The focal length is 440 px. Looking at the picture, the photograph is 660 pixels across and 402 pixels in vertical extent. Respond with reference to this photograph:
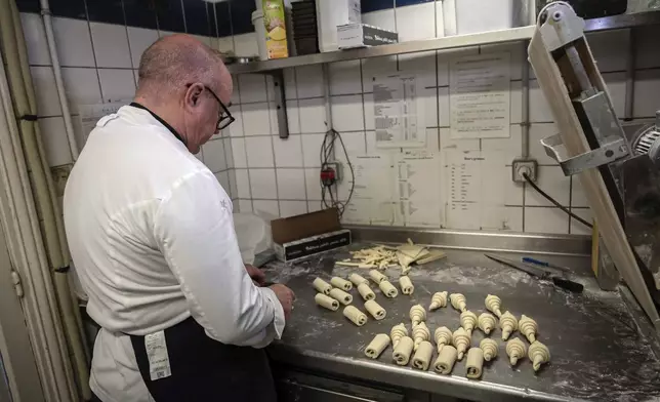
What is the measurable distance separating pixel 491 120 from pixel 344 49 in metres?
0.56

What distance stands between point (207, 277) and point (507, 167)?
45.1 inches

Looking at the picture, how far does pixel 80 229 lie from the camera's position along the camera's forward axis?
0.93 metres

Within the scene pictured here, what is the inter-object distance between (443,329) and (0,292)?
1.22m

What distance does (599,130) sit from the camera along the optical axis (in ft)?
2.43

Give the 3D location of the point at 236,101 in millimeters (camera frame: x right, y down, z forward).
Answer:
(-424, -452, 1981)

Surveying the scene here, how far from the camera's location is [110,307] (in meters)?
0.95

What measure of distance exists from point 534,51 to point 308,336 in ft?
2.74

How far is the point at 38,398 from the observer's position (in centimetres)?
133

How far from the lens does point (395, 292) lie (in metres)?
1.30

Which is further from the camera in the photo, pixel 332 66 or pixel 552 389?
pixel 332 66

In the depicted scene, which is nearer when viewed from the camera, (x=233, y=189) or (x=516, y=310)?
(x=516, y=310)

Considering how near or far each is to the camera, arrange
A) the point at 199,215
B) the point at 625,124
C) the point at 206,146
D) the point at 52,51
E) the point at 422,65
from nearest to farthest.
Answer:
the point at 199,215 < the point at 625,124 < the point at 52,51 < the point at 422,65 < the point at 206,146

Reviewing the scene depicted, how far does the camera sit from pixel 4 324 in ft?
4.09

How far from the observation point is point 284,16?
61.0 inches

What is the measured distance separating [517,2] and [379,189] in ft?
2.66

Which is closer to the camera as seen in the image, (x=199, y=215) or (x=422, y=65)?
(x=199, y=215)

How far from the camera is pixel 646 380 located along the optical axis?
86cm

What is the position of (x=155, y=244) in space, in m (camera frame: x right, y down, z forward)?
(-0.34, 0.08, 0.85)

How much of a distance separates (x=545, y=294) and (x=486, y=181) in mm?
480

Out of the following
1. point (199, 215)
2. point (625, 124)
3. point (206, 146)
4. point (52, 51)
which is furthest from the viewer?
point (206, 146)

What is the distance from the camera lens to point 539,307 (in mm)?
1181

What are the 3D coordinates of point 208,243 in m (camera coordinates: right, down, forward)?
(-0.23, 0.08, 0.81)
